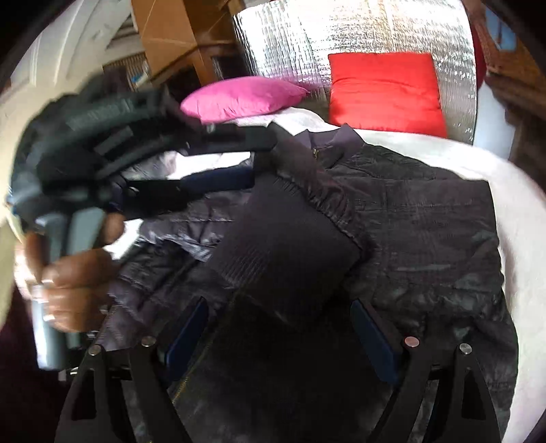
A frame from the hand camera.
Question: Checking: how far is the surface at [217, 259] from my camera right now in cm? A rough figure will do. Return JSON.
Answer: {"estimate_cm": 13}

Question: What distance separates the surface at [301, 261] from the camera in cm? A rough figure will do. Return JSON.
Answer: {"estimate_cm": 14}

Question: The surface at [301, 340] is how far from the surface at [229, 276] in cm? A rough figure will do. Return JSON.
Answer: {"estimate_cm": 7}

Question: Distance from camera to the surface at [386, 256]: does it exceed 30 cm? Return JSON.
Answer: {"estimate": false}

